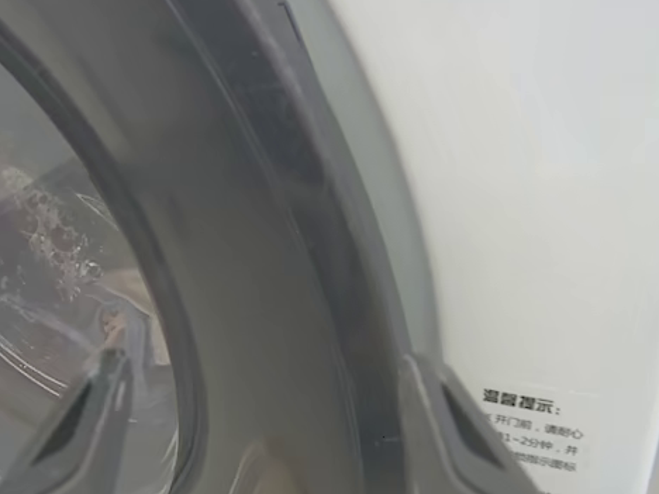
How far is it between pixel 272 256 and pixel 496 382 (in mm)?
77

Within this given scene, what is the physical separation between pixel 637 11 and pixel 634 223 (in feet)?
0.14

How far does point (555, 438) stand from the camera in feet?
0.59

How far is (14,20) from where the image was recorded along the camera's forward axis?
12.7 cm

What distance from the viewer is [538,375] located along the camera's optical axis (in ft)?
0.57

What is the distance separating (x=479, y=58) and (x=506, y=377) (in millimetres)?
77

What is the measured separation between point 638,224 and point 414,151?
0.05 m

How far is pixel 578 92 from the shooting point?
0.474 ft

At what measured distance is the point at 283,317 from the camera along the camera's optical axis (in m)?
0.14

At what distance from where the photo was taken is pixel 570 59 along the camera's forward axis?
14.3 centimetres

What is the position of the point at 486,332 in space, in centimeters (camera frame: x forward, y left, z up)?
(17.3, -3.7, -2.1)

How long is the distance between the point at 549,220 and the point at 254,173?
0.07 m

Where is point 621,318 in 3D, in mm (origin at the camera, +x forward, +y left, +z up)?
(161, -63, -16)

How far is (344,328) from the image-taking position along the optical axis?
13.2cm

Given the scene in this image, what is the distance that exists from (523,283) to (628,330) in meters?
0.02

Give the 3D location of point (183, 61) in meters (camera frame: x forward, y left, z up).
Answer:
(0.116, 0.025, 0.031)

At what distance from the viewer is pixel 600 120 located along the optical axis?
145mm

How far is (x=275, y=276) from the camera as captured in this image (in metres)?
0.13
